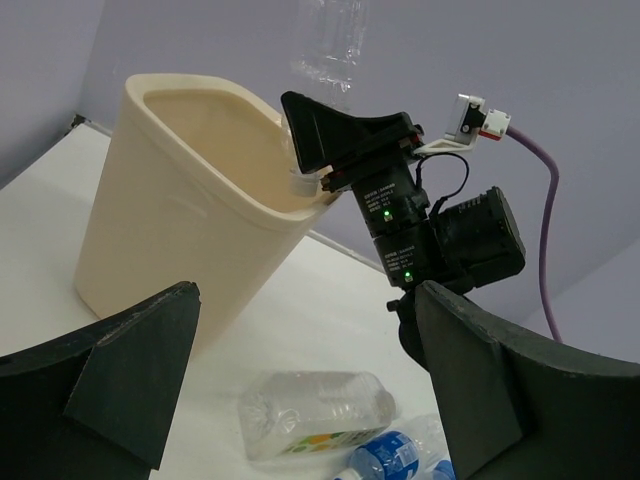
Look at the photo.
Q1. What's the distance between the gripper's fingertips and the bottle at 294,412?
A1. roughly 31.9cm

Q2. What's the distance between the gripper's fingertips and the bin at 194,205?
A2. roughly 20.1cm

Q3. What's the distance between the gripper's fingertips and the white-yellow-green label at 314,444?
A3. roughly 36.2cm

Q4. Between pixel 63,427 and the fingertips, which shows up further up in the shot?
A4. the fingertips

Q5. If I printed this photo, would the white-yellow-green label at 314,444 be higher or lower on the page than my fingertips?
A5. lower

